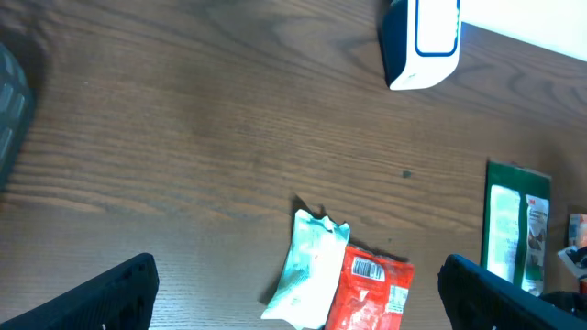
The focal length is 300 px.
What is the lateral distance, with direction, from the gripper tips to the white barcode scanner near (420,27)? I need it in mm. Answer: 159 mm right
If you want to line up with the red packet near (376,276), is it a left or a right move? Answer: right
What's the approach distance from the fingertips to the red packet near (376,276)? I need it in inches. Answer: 7.8 in
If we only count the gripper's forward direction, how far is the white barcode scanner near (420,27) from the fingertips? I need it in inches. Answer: 13.7 in
